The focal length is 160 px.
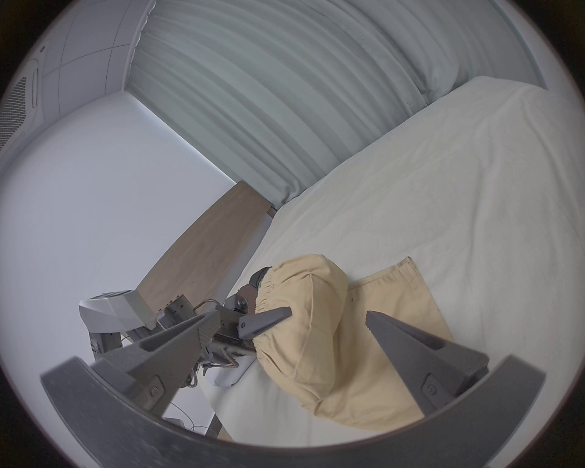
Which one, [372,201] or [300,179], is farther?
[300,179]

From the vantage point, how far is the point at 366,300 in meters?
0.261

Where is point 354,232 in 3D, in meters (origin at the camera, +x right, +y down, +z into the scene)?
(0.187, -0.005, 0.451)

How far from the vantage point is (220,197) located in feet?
4.083

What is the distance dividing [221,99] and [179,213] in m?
0.946

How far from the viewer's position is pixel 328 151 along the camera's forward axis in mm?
1077

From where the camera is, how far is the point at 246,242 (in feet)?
4.012

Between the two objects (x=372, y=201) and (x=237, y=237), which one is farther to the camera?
(x=237, y=237)

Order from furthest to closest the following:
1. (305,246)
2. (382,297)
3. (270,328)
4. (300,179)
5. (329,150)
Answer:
1. (300,179)
2. (329,150)
3. (305,246)
4. (382,297)
5. (270,328)

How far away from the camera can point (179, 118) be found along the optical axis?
1.071 m

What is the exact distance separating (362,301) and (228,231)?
3.624 feet

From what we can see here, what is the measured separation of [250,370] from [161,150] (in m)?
1.713

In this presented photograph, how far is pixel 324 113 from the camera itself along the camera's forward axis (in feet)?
2.882

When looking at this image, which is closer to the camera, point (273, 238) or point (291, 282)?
point (291, 282)

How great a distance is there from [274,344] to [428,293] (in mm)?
237

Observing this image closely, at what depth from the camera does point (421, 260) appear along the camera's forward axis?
0.776 ft

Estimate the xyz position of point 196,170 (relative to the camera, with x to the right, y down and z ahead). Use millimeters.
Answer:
(-869, -584, 1245)

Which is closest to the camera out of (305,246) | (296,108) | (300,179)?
(305,246)

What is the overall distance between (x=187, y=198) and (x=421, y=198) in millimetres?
1411

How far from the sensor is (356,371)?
0.181 metres

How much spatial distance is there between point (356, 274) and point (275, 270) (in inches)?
8.37

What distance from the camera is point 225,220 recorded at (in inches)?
46.78

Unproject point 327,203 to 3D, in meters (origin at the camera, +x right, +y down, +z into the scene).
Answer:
(0.178, -0.158, 0.771)
